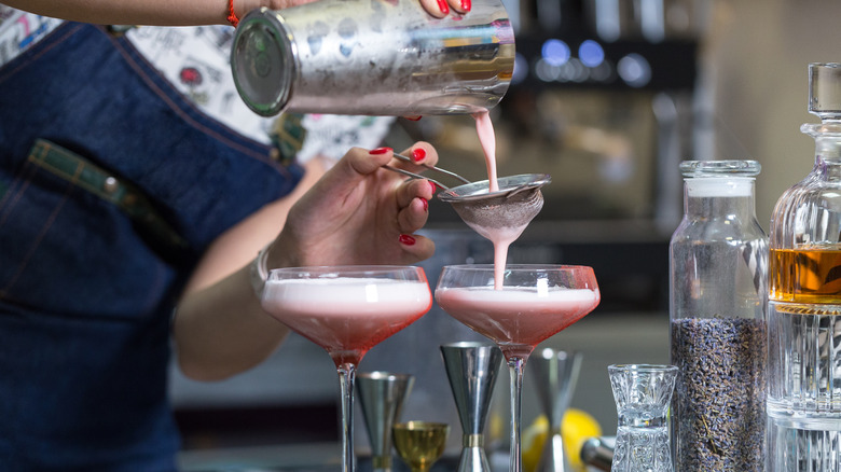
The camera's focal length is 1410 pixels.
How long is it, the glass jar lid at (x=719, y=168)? That's around 53 mm.
